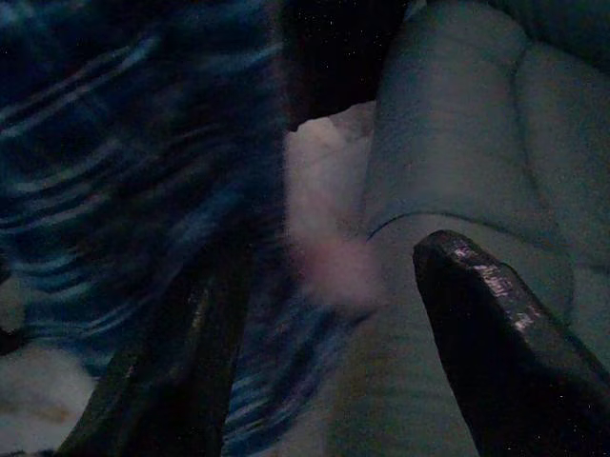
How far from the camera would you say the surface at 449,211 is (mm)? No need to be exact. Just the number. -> 475
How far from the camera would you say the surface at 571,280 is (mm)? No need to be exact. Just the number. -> 484
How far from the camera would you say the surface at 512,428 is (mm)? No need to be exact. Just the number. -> 63
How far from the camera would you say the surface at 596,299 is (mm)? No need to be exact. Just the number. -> 477
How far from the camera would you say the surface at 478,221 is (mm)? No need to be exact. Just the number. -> 474
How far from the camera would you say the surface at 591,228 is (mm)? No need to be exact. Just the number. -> 540
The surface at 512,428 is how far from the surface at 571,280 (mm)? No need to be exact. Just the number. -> 519
